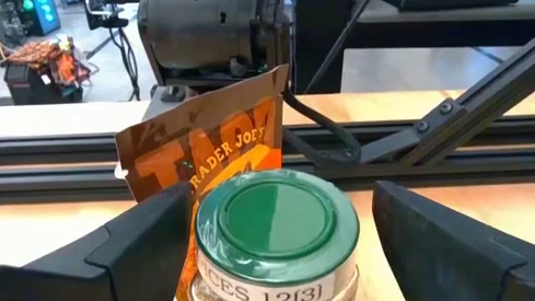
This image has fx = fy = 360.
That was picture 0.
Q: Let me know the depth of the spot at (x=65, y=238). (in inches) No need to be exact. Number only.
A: 9
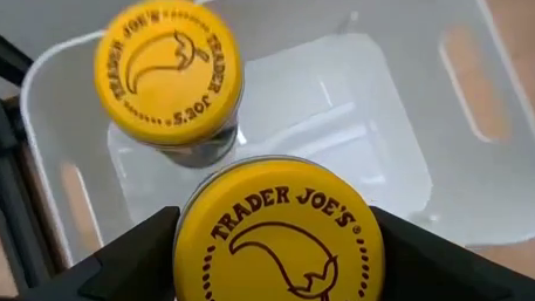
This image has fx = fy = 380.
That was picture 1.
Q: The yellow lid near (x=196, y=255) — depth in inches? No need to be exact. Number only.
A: 3
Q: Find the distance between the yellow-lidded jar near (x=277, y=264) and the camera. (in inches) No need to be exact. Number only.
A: 3
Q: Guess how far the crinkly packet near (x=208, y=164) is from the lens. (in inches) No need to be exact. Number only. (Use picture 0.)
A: 5
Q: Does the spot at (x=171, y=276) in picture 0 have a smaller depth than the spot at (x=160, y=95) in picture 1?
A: Yes
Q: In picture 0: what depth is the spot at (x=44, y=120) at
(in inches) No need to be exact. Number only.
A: 14
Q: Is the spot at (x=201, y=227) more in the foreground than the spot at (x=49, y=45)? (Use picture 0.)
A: Yes
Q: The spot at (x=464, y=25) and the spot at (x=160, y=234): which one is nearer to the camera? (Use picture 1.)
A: spot at (x=160, y=234)
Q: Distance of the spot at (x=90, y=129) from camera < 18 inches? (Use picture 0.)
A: Yes
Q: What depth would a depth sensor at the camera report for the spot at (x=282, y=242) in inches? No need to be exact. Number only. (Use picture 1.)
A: 3
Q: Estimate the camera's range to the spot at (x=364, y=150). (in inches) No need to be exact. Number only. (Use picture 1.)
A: 9
